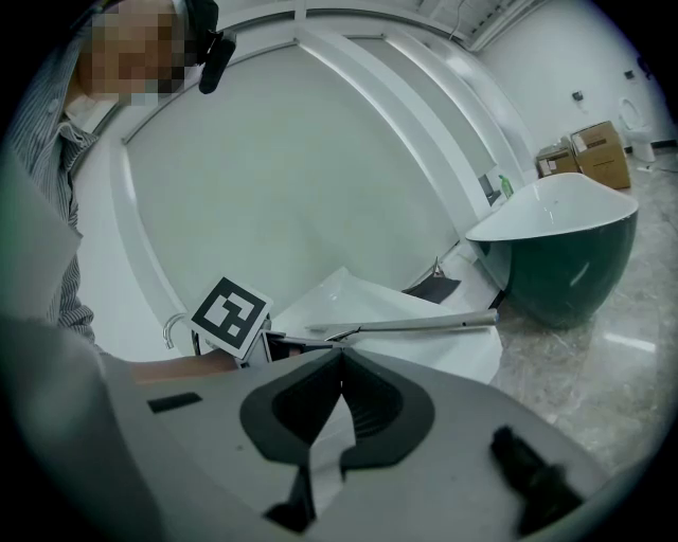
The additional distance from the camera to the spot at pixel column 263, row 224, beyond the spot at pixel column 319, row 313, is 7.7 inches.
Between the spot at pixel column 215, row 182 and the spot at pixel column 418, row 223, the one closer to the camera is the spot at pixel column 215, row 182.
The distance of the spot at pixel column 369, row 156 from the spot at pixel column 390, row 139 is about 8.8 inches.
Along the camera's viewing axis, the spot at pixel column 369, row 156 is 30.9 inches out.
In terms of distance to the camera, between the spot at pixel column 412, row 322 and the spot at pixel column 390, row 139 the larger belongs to the spot at pixel column 390, row 139.
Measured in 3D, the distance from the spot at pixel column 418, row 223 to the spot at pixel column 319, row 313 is 30.6 inches.
